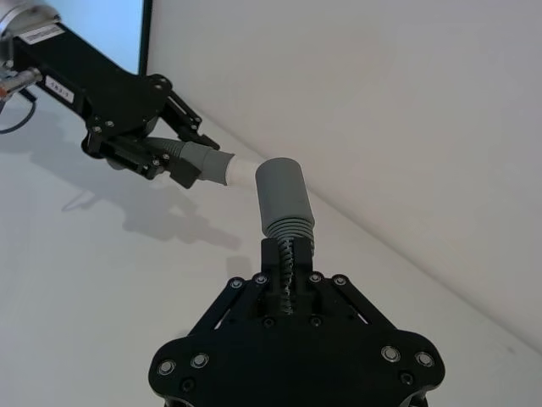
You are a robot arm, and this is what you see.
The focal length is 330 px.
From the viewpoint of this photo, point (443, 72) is thirty-five centimetres away.
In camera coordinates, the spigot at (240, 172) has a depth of twenty-three centimetres.
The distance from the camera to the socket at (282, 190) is seventeen centimetres.
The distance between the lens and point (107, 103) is twenty-two centimetres.
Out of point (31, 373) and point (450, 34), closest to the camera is point (31, 373).
